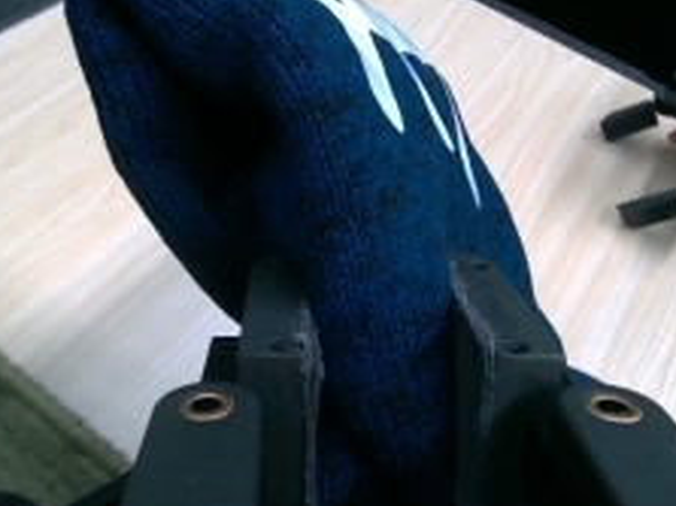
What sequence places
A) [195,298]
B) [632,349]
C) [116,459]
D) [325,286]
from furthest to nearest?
[632,349] → [195,298] → [116,459] → [325,286]

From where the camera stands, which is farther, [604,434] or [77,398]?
[77,398]

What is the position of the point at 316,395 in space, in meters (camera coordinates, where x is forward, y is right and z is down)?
(0.086, -0.003, 0.019)

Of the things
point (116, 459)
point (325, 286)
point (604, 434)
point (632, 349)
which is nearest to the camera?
point (604, 434)

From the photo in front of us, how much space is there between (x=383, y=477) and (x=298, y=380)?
24mm

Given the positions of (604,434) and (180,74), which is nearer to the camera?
(604,434)

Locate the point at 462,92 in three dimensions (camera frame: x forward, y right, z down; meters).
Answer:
(0.554, 0.103, -0.134)

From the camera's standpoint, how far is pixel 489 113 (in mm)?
545

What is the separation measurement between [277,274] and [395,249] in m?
0.021

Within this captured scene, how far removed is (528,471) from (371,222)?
0.037m

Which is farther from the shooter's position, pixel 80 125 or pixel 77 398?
pixel 80 125

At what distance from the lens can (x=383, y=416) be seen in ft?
0.288

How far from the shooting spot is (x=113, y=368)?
35.7 cm

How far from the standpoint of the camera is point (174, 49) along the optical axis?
97 mm

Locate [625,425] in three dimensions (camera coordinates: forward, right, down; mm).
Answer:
(69, 30, 18)

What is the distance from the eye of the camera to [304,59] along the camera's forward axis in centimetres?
9.2

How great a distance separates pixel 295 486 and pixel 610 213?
47.3 centimetres

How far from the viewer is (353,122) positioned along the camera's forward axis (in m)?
0.091

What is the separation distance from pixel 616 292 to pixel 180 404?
438 mm

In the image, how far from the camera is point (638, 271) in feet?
1.542

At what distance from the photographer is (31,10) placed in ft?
5.124

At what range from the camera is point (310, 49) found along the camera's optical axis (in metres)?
0.093

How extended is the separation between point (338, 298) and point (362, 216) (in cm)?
1.2
